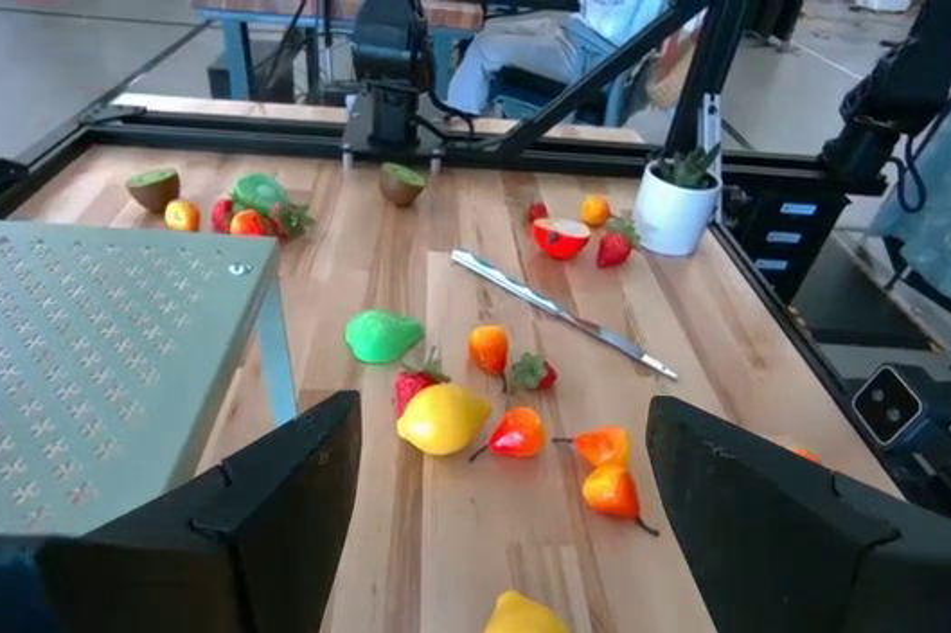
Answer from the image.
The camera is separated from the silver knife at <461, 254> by 55.3 cm.
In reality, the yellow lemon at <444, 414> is 4.5 cm wide.
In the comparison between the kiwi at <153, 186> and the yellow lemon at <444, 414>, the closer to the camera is the yellow lemon.
